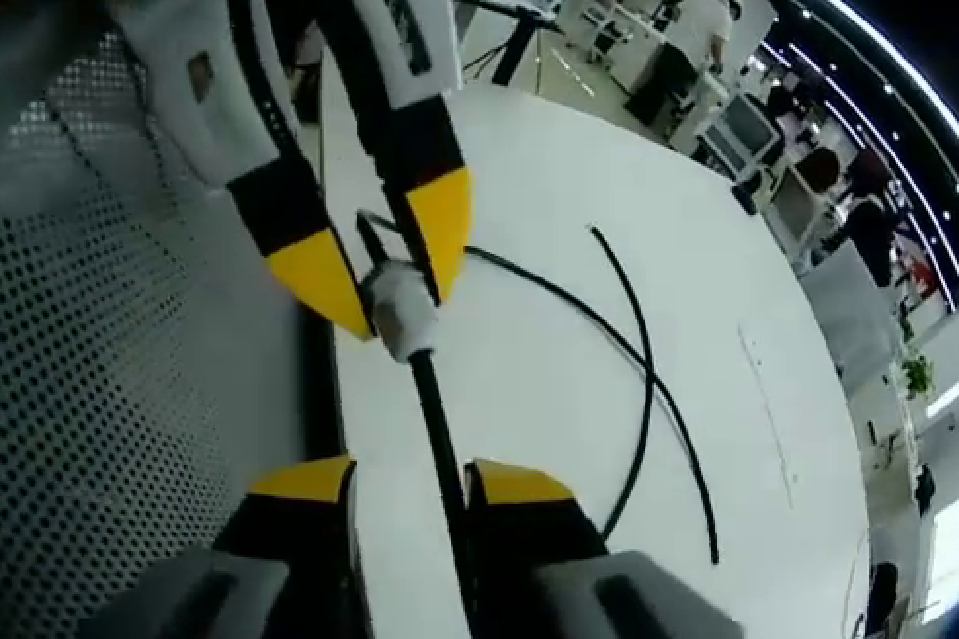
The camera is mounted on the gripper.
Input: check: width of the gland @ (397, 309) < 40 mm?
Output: yes
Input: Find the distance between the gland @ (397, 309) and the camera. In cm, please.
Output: about 12.3 cm
